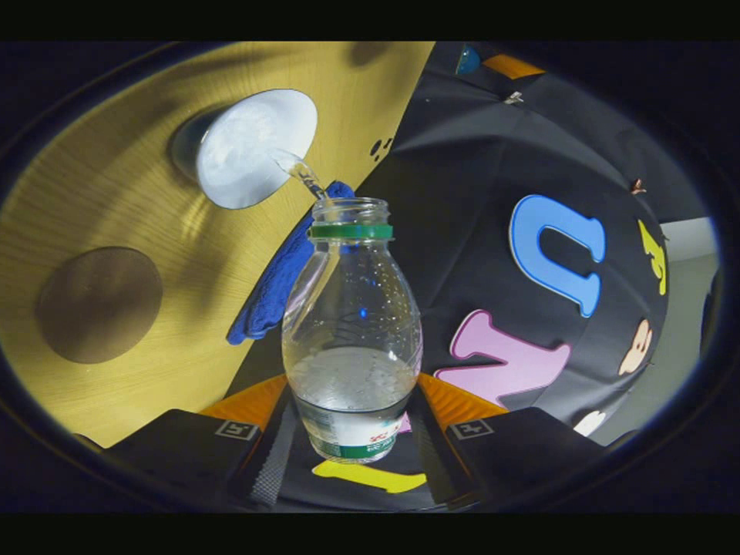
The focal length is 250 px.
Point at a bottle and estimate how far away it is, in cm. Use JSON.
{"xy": [352, 330], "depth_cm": 9.6}
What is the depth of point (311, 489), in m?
0.435
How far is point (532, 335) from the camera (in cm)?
45.9
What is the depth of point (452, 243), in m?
0.578
